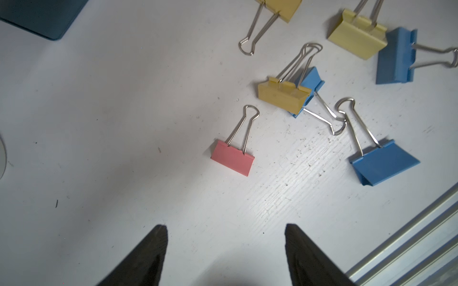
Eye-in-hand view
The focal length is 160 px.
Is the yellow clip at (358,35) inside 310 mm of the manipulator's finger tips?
Yes
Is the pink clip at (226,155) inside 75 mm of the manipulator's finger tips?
No
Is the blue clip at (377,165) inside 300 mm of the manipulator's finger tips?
Yes
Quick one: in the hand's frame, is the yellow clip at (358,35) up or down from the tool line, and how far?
104 mm up
